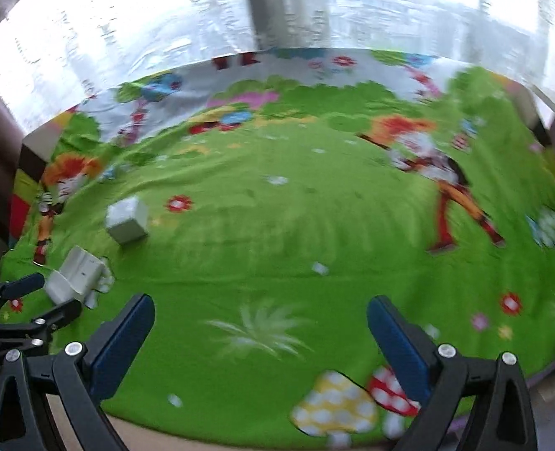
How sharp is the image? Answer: Somewhat soft and blurry
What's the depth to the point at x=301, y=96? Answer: 431 millimetres or so.
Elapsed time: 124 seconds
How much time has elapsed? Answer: 124 seconds
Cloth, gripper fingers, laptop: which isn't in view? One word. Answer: Laptop
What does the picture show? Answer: A gripper's dark fingers are over a green cloth printed with cartoon figures, flowers and mushrooms, with small white objects on the left.
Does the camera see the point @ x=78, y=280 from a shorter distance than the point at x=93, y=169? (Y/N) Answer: Y
